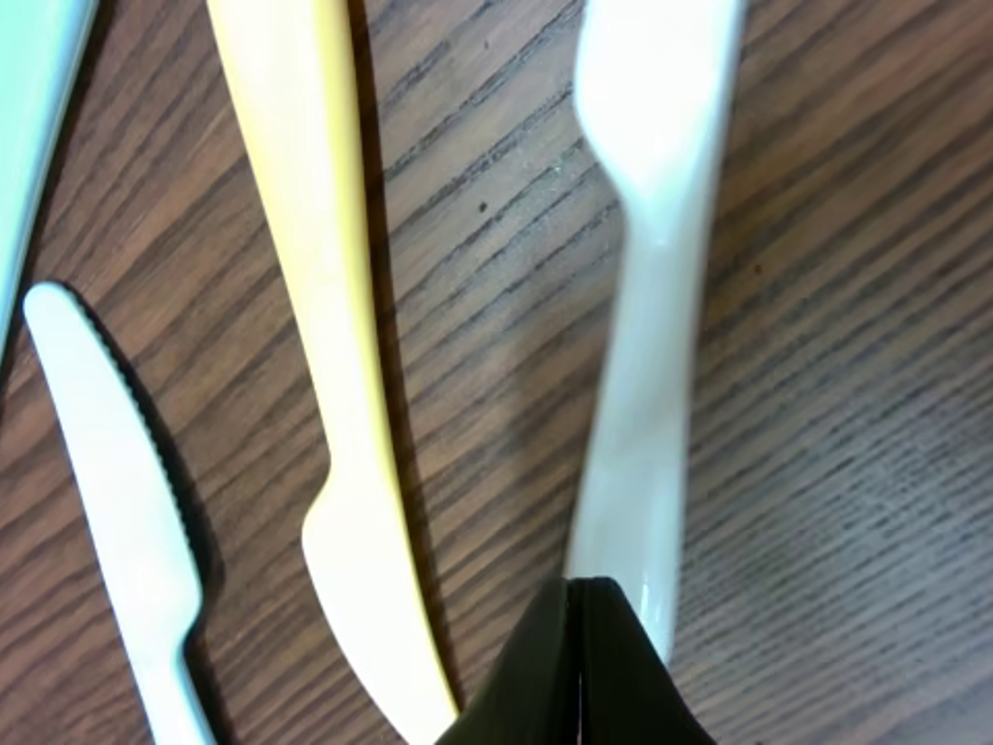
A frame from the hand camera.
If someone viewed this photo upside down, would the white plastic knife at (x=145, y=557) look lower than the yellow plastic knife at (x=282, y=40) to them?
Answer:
no
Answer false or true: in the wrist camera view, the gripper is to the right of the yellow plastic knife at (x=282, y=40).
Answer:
true
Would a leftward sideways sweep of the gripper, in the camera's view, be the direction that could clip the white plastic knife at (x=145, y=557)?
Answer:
yes
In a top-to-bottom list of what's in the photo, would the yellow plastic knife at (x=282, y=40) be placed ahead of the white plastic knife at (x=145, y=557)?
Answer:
yes
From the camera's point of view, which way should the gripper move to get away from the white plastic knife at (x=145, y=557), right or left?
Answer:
right
